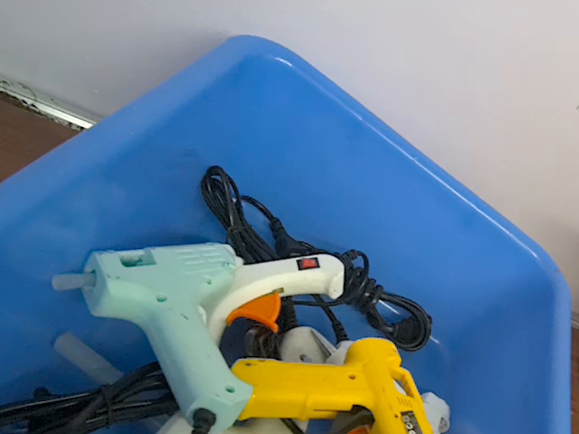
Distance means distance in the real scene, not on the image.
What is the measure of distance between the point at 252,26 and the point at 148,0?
0.072 m

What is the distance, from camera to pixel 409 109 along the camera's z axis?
1.610ft

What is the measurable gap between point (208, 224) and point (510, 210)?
301 millimetres

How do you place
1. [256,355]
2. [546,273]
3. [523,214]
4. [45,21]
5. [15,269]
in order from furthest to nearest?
[523,214] > [45,21] > [546,273] > [256,355] > [15,269]

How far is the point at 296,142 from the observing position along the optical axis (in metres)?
0.459

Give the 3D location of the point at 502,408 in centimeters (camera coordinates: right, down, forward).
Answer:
(14.6, 12.4, 35.4)

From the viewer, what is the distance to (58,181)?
274mm

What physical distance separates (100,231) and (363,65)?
0.805ft

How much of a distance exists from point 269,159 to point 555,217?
0.306m

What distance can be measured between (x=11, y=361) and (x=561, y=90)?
43.4 centimetres

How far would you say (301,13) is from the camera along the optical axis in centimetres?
44.8

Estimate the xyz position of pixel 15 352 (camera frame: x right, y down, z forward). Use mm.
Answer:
(-126, 63, 302)

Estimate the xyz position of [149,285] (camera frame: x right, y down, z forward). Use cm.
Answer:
(-7.0, 3.7, 32.2)

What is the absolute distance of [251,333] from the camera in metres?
0.389

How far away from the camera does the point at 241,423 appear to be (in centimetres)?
32.6

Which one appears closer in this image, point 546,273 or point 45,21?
point 546,273

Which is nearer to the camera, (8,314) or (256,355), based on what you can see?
(8,314)

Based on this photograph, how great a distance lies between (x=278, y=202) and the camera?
486 mm

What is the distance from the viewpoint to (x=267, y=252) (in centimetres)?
45.5

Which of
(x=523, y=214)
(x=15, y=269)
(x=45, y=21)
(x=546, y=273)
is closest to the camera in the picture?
(x=15, y=269)

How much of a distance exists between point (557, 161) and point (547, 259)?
129 mm

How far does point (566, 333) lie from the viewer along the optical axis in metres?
0.360
